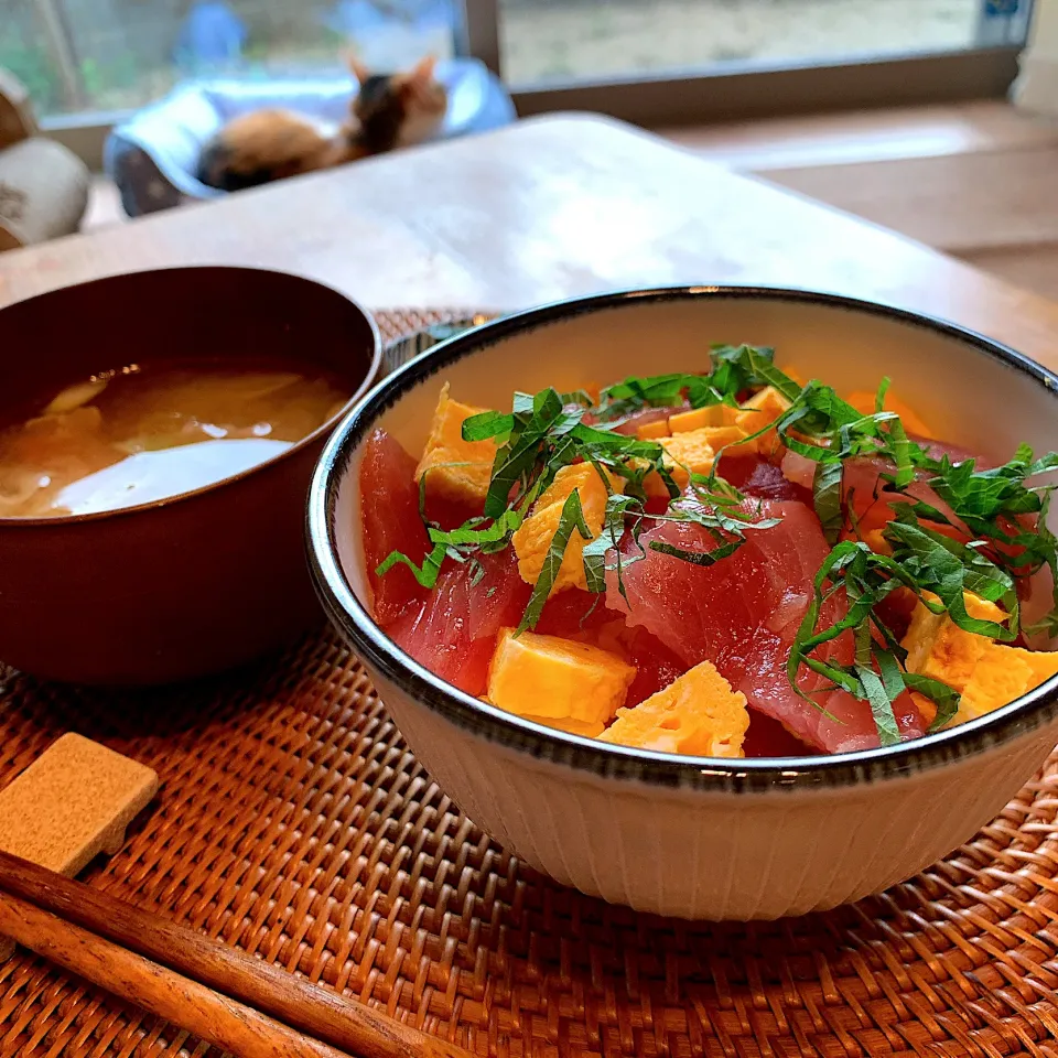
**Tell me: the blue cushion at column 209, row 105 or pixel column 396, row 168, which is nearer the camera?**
pixel column 396, row 168

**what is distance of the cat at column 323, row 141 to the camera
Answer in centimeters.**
208.1cm

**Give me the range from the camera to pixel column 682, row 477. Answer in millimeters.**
873mm

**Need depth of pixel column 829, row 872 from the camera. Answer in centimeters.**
78.2cm

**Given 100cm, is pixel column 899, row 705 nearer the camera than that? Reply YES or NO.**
YES

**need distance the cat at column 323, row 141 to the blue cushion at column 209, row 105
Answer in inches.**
8.9in

